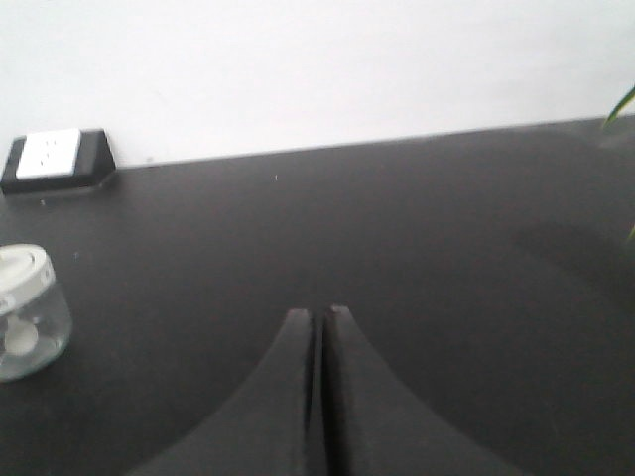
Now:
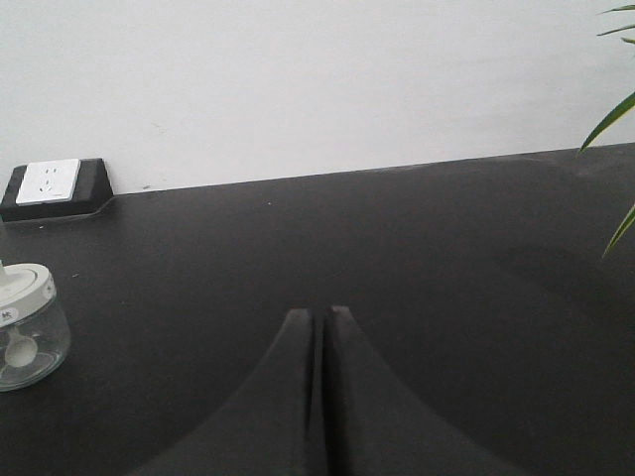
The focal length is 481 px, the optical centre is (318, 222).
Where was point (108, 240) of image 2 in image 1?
[111, 216]
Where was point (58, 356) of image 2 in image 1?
[59, 343]
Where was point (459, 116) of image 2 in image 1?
[476, 83]
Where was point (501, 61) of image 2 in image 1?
[522, 24]
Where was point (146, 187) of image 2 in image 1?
[149, 160]
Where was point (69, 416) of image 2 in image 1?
[71, 408]
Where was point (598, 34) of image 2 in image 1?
out of view
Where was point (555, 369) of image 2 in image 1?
[579, 362]
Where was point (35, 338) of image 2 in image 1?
[35, 325]
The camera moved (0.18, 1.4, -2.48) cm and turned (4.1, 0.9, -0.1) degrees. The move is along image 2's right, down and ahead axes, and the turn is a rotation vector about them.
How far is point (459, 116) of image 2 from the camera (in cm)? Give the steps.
Same point in image 1: (476, 83)
Lens distortion: small
With the camera's turn undone = (476, 83) rotated by (-4.1, -0.9, 0.1) degrees = (465, 120)
Parallax in x = 465 - 459 = 6 px, too small to triangulate
Estimated depth ~ 85.9 cm
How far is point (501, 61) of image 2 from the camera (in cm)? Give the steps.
Same point in image 1: (522, 24)
Lens distortion: small
With the camera's turn undone = (522, 24) rotated by (-4.1, -0.9, 0.1) degrees = (508, 65)
Parallax in x = 508 - 501 = 7 px, too small to triangulate
Estimated depth ~ 82.5 cm
